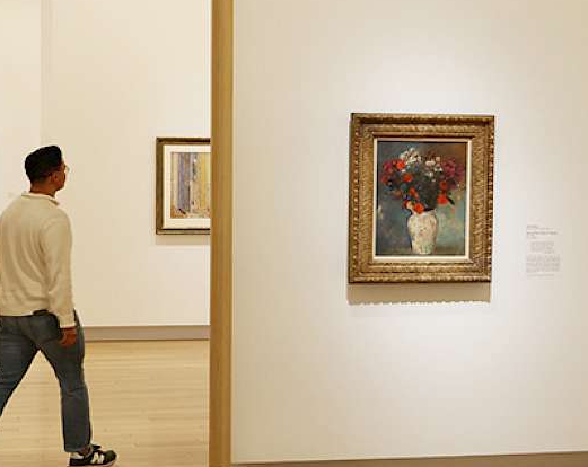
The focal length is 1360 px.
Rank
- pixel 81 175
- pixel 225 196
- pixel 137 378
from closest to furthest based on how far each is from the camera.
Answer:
pixel 225 196
pixel 137 378
pixel 81 175

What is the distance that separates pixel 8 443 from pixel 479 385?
138 inches

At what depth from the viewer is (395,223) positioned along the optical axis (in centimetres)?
831

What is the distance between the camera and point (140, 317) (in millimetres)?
16399

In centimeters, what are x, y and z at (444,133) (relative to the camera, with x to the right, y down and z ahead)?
(92, -61, 836)

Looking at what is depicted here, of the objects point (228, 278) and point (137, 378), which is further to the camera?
point (137, 378)

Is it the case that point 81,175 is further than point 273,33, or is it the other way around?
point 81,175

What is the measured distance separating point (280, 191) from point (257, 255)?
41cm

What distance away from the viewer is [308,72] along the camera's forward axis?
321 inches

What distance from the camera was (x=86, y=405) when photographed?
29.1 feet

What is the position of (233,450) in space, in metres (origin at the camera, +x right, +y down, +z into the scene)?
(-0.36, 1.29, 8.08)

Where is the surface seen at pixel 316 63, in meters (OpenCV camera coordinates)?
(0.14, -1.02, 8.16)

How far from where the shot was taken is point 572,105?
28.2ft

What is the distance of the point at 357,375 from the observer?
8.27 meters

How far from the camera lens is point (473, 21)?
27.6ft

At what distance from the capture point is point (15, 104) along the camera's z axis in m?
24.6

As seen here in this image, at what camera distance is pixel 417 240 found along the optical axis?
329 inches

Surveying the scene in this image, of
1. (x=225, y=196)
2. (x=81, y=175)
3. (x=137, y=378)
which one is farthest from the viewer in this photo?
(x=81, y=175)

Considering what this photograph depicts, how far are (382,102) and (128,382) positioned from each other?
550cm

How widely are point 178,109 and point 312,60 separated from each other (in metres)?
8.38

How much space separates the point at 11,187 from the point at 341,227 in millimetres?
17279

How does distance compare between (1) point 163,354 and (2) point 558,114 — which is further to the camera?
(1) point 163,354

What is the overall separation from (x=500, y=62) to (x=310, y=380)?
229cm
